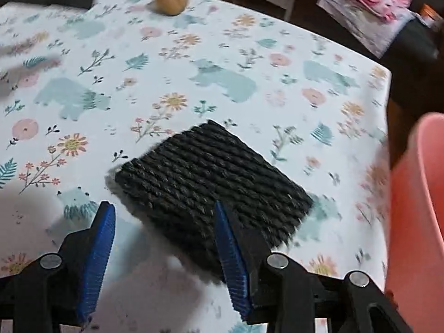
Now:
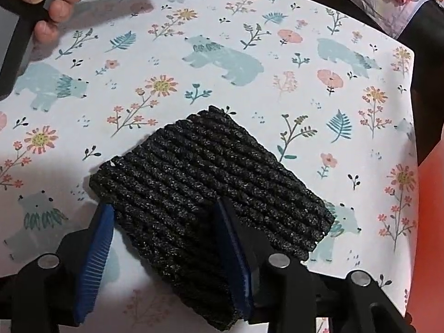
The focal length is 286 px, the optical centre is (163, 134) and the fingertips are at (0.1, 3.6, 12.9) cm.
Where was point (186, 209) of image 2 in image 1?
[193, 199]
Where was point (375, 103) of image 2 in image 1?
[352, 116]
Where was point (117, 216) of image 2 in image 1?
[139, 204]
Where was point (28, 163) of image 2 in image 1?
[63, 164]
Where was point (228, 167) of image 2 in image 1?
[226, 166]
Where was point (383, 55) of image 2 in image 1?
[361, 75]
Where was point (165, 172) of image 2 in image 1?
[175, 171]
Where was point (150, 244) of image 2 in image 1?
[173, 225]
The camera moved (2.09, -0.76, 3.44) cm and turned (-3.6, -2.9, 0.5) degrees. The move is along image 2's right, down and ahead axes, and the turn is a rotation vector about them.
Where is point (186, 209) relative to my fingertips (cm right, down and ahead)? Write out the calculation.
Same point in image 1: (193, 199)
Lens distortion: small
With the camera's turn undone = (193, 199) rotated by (3.6, 2.9, -0.5) degrees = (208, 180)
Disparity in y = 180 - 209 = -29 px
Pixels from centre = 180 - 134 = 46 px
Depth = (focal length * move down - pixels from centre * move ahead) / disparity = (286 * (-0.76) - 46 * 3.44) / (-29) = (-217.36 - 158.24) / (-29) = -375.6 / (-29) = 13.0 cm
Right of the camera = (x - centre x) * depth / focal length = (186 - 163) * 13.0 / 286 = 1.0 cm
Down from the camera = (y - centre y) * depth / focal length = (209 - 134) * 13.0 / 286 = 3.4 cm
Offset = (right, down, depth) - fingertips = (1.0, 3.4, 13.0) - (0.1, 3.6, 12.9) = (0.9, -0.2, 0.1) cm
Between the fingers? yes
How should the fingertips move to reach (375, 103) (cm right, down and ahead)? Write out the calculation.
Same point in image 1: (352, 116)
Lens distortion: too large to triangulate
Depth ~ 17.8 cm
Right of the camera ~ 16.7 cm
Down from the camera ~ -2.5 cm
Offset = (right, down, depth) - fingertips = (16.7, -2.5, 17.8) - (0.1, 3.6, 12.9) = (16.6, -6.1, 4.9) cm
Between the fingers? no
